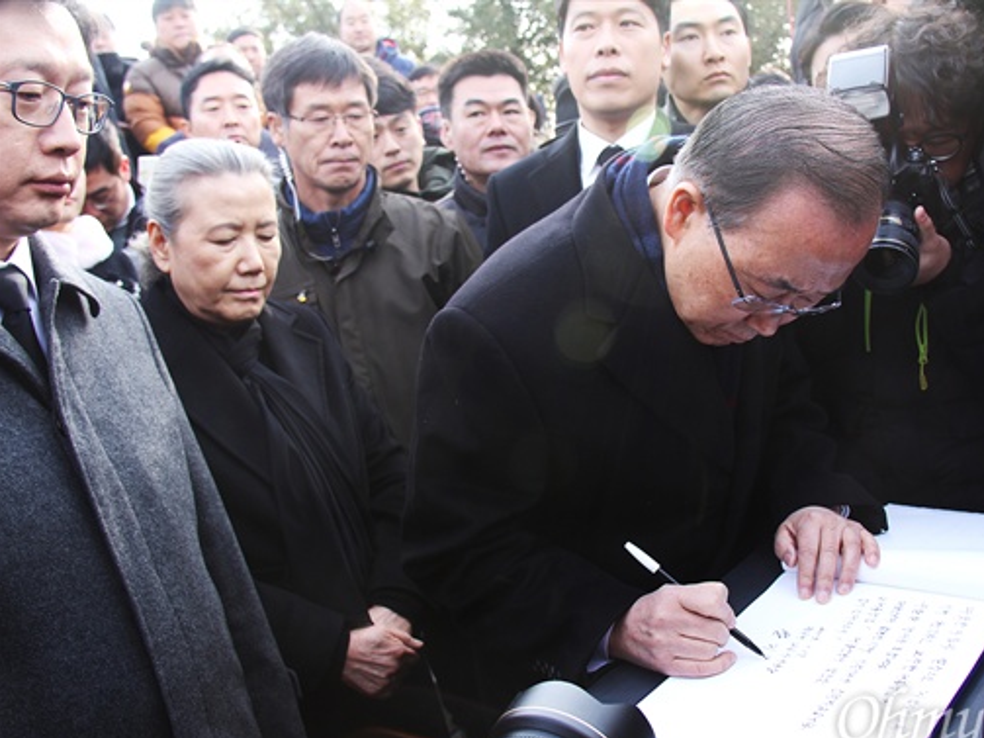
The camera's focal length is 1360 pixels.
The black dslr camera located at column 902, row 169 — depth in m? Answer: 1.86 m
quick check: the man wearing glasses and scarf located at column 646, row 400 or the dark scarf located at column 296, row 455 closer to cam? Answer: The man wearing glasses and scarf
